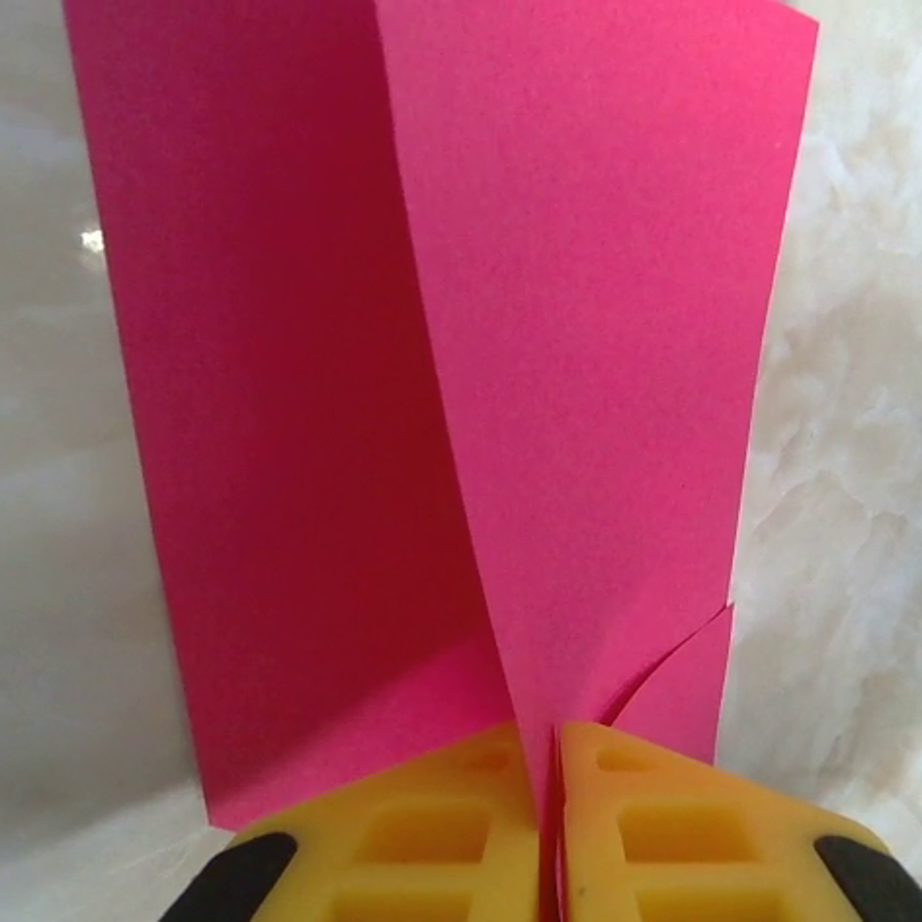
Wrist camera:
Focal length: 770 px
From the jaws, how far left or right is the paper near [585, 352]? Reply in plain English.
Just about 0.4 cm to the right.

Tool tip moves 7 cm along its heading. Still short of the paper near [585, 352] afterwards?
no

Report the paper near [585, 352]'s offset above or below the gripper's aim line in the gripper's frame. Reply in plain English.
About 4.0 cm up.

